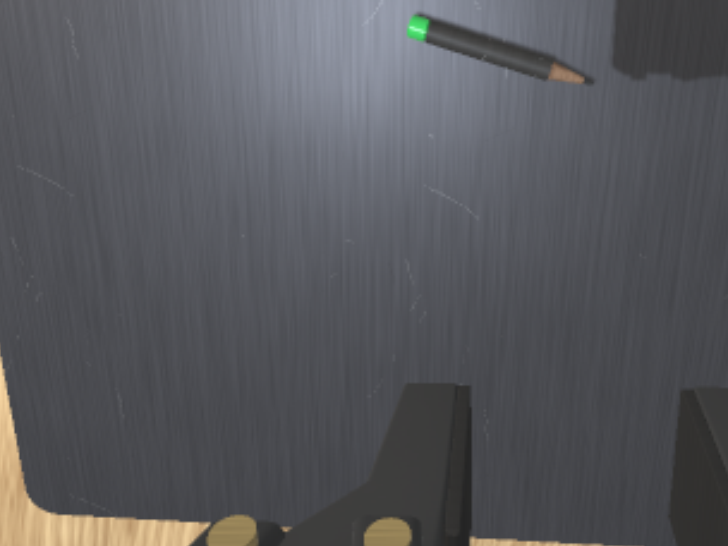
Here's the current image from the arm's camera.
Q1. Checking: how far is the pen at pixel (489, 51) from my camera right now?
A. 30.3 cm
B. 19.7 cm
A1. A. 30.3 cm

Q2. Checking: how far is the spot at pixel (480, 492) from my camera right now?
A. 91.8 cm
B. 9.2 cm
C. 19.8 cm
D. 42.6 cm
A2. D. 42.6 cm

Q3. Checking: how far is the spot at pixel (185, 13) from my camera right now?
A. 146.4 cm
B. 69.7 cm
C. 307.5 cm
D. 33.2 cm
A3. D. 33.2 cm

